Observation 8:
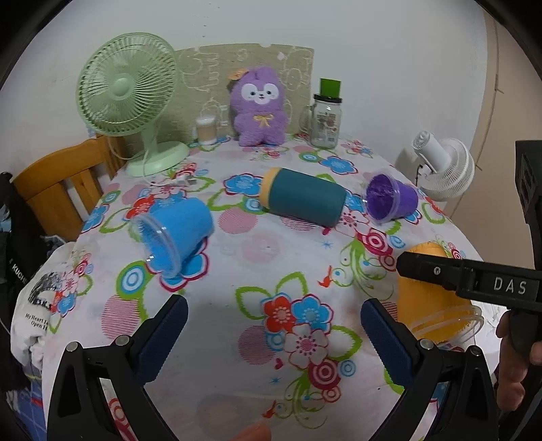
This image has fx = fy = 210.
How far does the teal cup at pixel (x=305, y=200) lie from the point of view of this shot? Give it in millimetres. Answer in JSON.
{"result_mm": 256}

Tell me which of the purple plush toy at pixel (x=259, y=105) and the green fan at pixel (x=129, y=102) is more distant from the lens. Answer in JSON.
{"result": "purple plush toy"}

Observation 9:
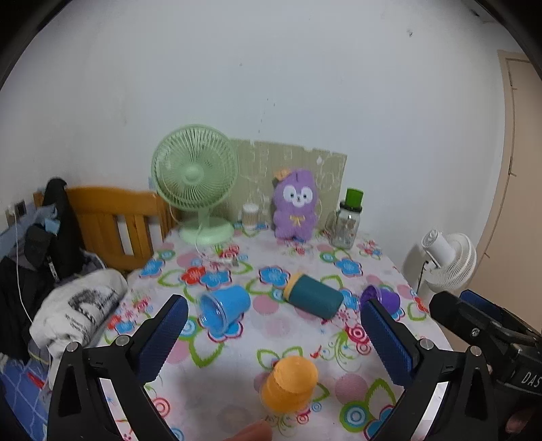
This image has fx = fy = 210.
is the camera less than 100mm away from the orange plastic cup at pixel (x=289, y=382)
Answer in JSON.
{"result": false}

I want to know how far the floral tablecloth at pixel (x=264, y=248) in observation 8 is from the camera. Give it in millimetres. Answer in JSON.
{"result_mm": 251}

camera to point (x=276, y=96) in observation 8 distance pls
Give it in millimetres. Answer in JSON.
{"result_mm": 433}

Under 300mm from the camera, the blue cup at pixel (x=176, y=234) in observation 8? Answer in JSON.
{"result": true}

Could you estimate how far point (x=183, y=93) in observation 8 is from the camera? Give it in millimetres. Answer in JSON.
{"result_mm": 427}

